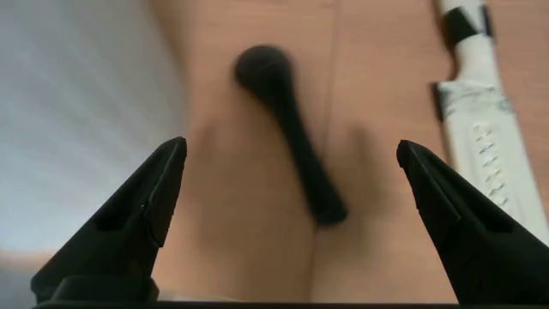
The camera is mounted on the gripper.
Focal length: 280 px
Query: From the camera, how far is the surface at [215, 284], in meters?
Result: 0.182 m or so.
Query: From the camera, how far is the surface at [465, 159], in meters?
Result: 0.210 m or so.
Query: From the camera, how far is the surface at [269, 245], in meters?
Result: 0.192 m or so.
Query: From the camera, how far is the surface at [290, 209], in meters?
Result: 0.204 m or so.
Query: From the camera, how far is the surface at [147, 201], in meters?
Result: 0.084 m or so.
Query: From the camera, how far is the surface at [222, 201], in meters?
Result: 0.205 m or so.
